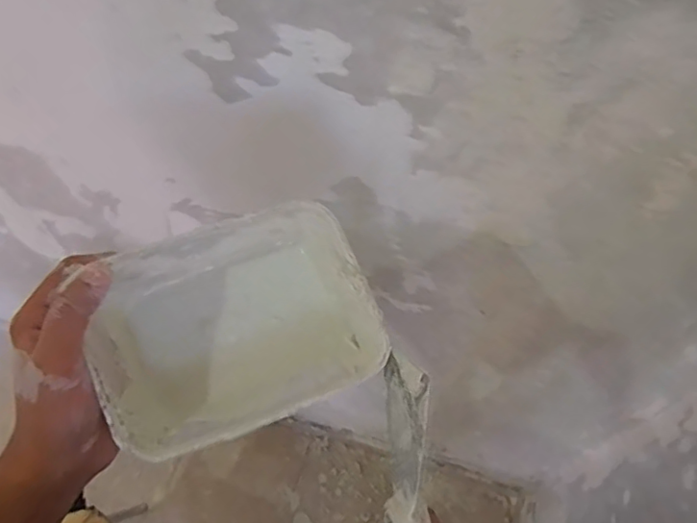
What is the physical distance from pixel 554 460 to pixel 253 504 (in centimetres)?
70.8

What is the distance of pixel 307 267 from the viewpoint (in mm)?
410

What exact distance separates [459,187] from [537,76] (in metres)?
0.14

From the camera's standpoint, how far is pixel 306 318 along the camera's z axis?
40.5 centimetres

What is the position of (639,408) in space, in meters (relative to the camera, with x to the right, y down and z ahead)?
(0.405, 0.204, 0.800)

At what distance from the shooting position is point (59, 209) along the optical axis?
802 mm

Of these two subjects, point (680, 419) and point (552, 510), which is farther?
point (552, 510)

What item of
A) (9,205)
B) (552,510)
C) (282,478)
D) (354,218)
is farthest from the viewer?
(282,478)

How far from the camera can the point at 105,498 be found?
1.31 metres

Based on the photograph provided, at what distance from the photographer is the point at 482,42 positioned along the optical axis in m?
0.40

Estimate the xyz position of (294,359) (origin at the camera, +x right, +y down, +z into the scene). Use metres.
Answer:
(-0.038, 0.068, 0.395)

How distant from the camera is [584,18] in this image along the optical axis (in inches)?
14.25

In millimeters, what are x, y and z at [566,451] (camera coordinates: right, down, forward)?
(392, 342, 1032)

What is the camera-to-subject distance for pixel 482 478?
1.33m

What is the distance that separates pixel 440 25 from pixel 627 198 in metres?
0.22

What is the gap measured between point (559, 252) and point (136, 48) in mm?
443

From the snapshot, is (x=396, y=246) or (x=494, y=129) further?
(x=396, y=246)

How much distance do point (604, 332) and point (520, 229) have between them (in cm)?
21.2

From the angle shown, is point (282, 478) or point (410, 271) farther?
point (282, 478)

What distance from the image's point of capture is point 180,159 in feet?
2.06

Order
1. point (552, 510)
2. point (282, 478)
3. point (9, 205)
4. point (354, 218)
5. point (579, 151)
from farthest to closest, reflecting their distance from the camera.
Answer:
point (282, 478)
point (552, 510)
point (9, 205)
point (354, 218)
point (579, 151)

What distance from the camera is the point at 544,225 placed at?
0.54 metres

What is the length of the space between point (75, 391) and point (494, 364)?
60.8cm
